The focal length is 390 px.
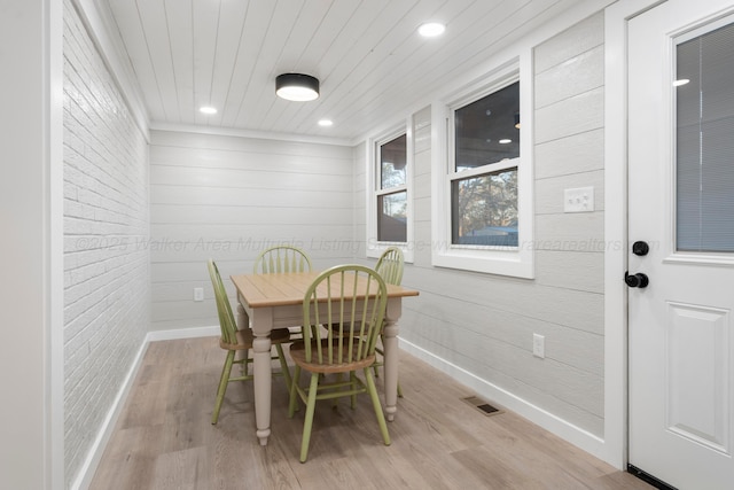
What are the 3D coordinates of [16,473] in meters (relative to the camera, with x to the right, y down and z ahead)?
(-1.11, 0.72, 1.23)

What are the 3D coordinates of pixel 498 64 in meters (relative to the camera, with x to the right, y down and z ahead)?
(0.82, -1.13, 2.44)

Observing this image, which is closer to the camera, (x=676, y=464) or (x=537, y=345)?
(x=676, y=464)

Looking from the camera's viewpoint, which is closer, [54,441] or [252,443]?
[54,441]

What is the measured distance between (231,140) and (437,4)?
2.98 metres

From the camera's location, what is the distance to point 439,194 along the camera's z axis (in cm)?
308

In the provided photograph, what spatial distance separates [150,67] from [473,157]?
2.31m

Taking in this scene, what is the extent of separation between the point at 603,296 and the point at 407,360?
1.83 metres

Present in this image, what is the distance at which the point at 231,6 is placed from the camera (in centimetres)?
192

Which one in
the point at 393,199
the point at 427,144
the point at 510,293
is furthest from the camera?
the point at 393,199

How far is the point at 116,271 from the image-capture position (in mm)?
2359

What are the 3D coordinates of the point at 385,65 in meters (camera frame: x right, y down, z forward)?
(0.13, -1.21, 2.64)

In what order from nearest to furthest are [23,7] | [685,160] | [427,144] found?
[23,7] < [685,160] < [427,144]

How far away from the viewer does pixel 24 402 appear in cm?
124

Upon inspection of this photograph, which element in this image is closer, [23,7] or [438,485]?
[23,7]

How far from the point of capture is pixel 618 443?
1.78 metres

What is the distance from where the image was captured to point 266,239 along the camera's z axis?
440 centimetres

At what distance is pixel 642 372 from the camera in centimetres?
171

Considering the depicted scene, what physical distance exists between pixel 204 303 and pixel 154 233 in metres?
0.88

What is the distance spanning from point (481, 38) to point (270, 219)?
293 cm

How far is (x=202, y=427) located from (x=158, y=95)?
257 centimetres

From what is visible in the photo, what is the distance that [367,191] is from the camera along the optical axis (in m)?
4.42

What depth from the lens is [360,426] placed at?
220cm
